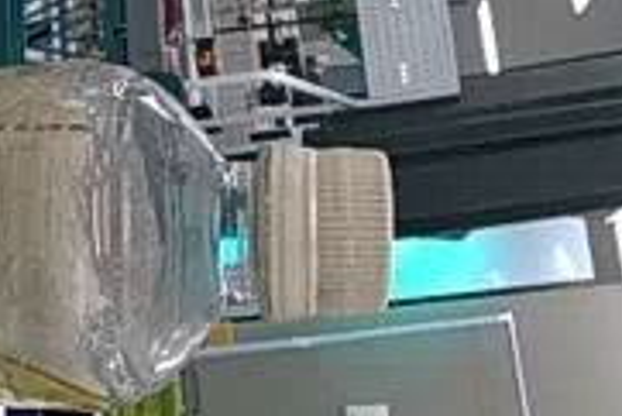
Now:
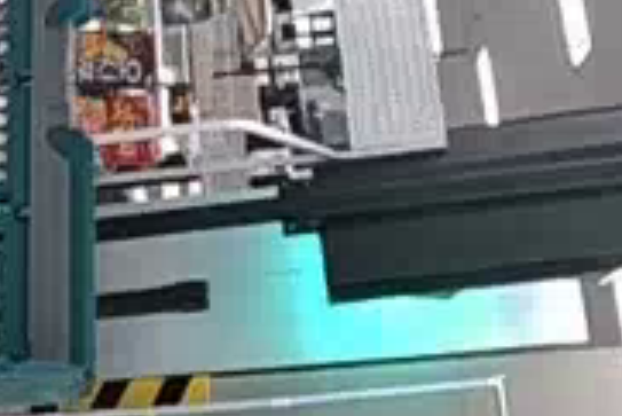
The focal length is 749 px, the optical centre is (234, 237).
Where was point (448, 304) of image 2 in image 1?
[460, 245]
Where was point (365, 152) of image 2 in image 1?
[384, 101]
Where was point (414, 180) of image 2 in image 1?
[431, 125]
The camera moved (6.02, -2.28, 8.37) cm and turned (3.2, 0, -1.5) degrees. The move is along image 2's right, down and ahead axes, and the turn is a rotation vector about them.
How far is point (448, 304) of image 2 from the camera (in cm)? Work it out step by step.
Match in image 1: (460, 245)
Lens distortion: small
Without the rotation = (460, 245) rotated by (-3.2, 0, 1.5) degrees = (460, 293)
Shift in x = 460 − 448 = 12 px
Pixels from centre = 460 − 234 = 226 px
Depth = (focal length × move right − pixels from centre × move ahead) / shift = (749 × 6.02 − 226 × 8.37) / 12 = (4508.98 − 1891.62) / 12 = 2617.36 / 12 = 218.1 cm
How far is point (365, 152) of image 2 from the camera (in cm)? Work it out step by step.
Match in image 1: (384, 101)
Lens distortion: small
Without the rotation = (384, 101) rotated by (-3.2, 0, 1.5) degrees = (386, 148)
Shift in x = 386 − 365 = 21 px
Pixels from centre = 386 − 234 = 152 px
Depth = (focal length × move right − pixels from centre × move ahead) / shift = (749 × 6.02 − 152 × 8.37) / 21 = (4508.98 − 1272.24) / 21 = 3236.74 / 21 = 154.1 cm
